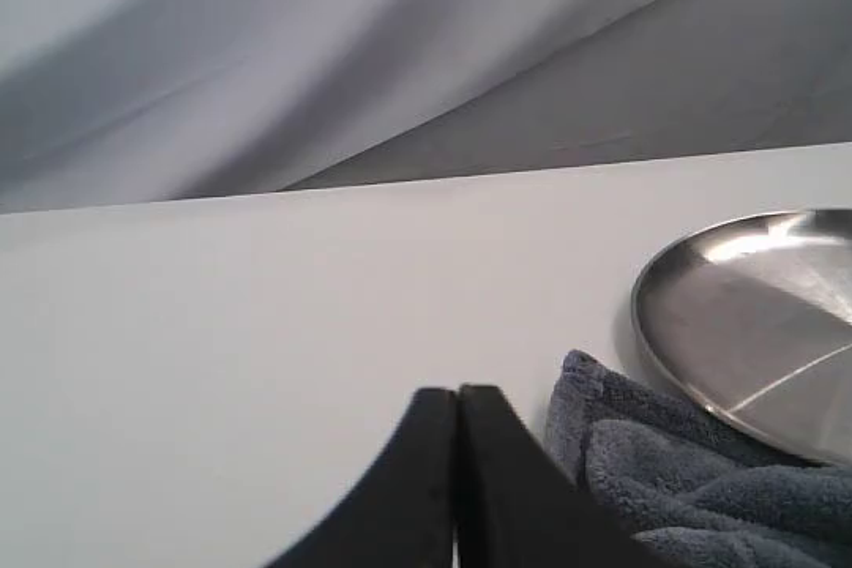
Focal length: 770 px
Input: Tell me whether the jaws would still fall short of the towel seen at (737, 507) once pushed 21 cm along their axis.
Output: nope
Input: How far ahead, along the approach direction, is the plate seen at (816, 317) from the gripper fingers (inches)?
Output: 12.2 in
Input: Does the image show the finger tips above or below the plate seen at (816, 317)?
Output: below
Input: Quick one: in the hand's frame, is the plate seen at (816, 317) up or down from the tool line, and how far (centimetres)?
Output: down 11.2 cm
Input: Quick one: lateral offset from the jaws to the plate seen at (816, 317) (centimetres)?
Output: right 20.8 cm
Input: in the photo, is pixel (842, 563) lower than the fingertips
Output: yep
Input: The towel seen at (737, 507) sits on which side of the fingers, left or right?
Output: right
